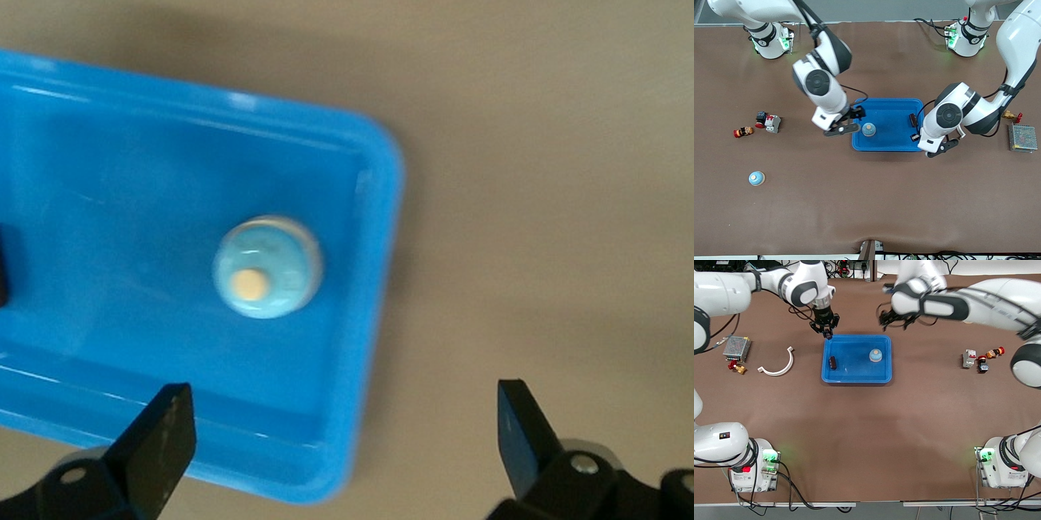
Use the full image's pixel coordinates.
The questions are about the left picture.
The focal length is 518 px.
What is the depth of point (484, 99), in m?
0.30
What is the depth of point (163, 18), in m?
0.33
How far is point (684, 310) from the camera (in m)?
0.31
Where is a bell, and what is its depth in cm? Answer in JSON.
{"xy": [266, 267], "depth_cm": 30.3}
